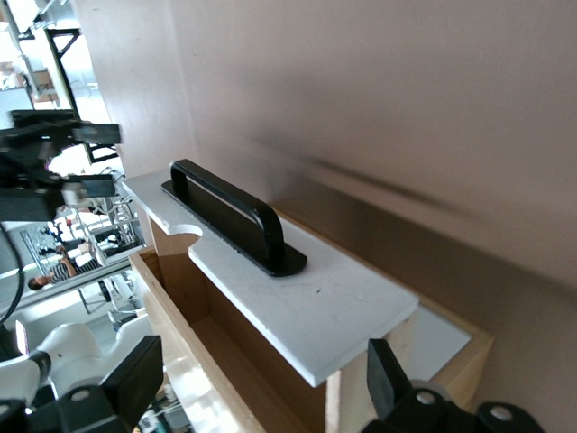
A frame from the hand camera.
- How far left or right of the fingertips is the handle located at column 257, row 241?
- Left: 1.1 cm
- Checking: how far is the handle from my camera right now?
- Roughly 24.1 cm
